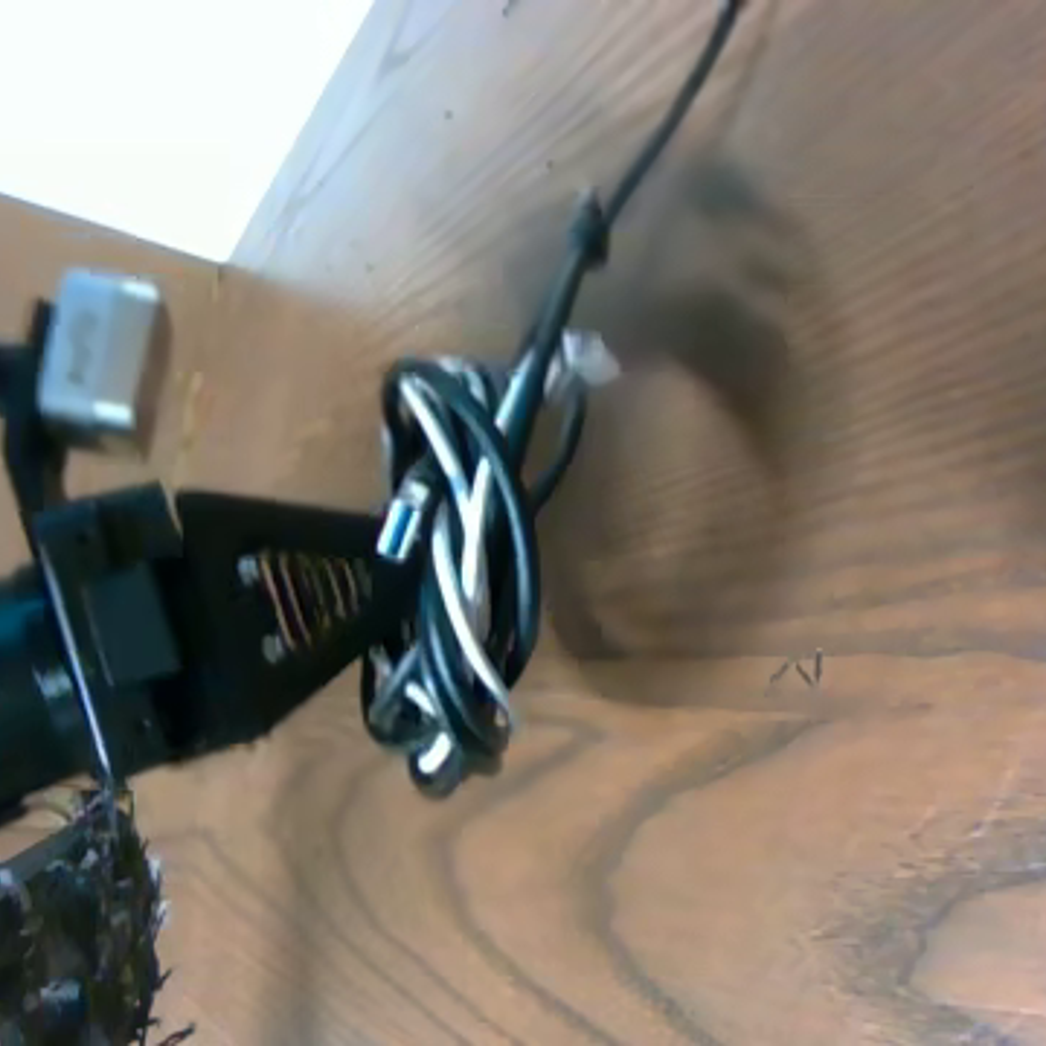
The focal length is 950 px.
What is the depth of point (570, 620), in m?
0.28
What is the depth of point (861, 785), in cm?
18.1
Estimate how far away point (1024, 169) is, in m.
0.18
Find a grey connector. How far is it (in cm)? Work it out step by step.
Pixel: (108, 338)
Edge pixels: (88, 444), (123, 276)
Size in the image = sqrt((123 - 88)**2 + (444 - 276)**2) = 172 px
Physical size ~ 4.4 cm
Depth = focal length * physical size / size in the image = 950 * 4.4 / 172 = 24.3 cm
